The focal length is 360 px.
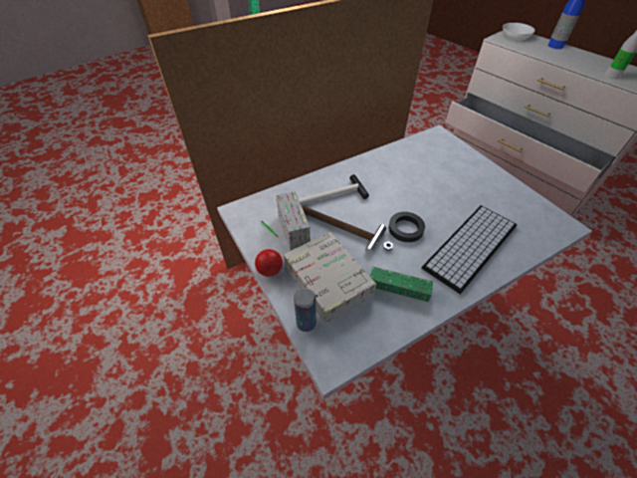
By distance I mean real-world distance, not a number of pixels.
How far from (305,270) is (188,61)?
2.329 feet

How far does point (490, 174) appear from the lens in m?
1.331

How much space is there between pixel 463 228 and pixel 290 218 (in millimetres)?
553

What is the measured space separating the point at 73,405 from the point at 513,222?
1.745 m

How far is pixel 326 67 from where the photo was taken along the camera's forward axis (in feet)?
4.284

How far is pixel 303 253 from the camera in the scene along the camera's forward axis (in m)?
1.017

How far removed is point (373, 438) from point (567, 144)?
1796mm

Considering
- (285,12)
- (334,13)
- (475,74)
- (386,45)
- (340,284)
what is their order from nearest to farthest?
(340,284), (285,12), (334,13), (386,45), (475,74)

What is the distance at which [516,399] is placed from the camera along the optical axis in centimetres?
138.9

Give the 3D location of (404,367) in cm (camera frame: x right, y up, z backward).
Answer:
(35.6, -53.4, -147.0)

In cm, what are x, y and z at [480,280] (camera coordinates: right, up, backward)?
(46.8, -11.9, -102.6)

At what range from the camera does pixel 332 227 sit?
1.159 m

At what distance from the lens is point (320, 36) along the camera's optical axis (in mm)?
1214

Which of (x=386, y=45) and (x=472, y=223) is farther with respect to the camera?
(x=386, y=45)

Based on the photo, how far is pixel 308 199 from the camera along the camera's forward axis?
1210mm

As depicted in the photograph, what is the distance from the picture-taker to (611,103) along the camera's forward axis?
1.595m

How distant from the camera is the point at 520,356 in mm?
1502

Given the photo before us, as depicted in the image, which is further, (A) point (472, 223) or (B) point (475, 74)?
(B) point (475, 74)

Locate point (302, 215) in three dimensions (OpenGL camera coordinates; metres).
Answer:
(-0.049, 0.070, -1.061)

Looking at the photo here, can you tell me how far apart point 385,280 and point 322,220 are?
11.91 inches

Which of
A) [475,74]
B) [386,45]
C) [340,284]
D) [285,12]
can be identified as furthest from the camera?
[475,74]

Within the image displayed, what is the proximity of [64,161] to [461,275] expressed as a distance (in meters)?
2.563
